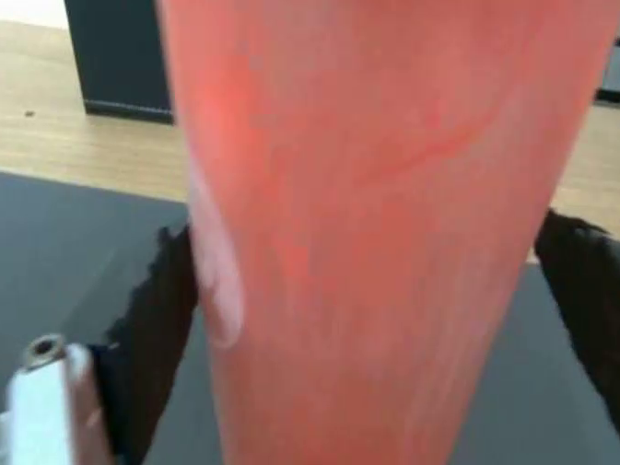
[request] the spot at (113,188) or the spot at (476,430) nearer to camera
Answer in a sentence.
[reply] Weighing the spot at (113,188) against the spot at (476,430) for camera distance, the nearer is the spot at (476,430).
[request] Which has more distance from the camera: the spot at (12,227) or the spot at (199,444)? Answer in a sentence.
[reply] For the spot at (199,444) versus the spot at (12,227), the deeper object is the spot at (12,227).
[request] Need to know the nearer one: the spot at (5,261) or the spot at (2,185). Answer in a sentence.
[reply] Of the spot at (5,261) and the spot at (2,185), nearest the camera position is the spot at (5,261).
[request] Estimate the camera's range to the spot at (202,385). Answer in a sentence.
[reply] Measured from the camera, the spot at (202,385) is 19.9 cm away.
